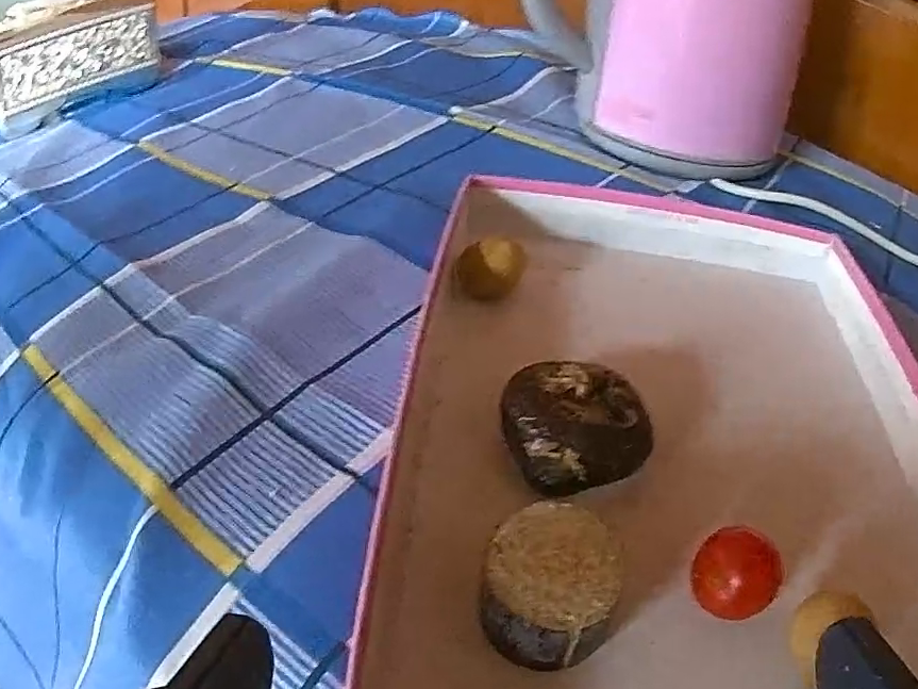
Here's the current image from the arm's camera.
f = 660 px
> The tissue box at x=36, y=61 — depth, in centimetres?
36.2 cm
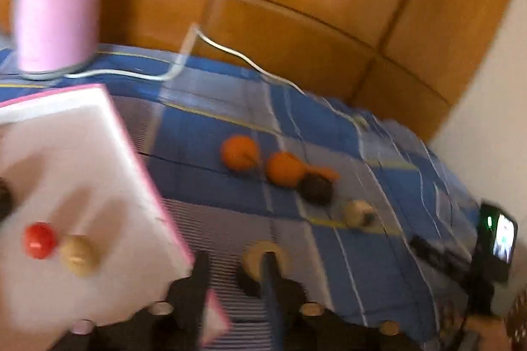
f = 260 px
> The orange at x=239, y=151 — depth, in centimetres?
26.9 cm
